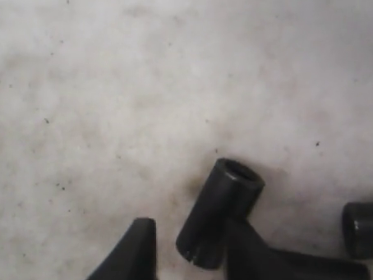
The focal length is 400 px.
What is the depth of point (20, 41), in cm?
14.1
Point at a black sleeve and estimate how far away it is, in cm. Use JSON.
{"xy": [220, 213], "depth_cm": 12.8}
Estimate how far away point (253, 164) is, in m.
0.138
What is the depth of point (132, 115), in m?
0.141
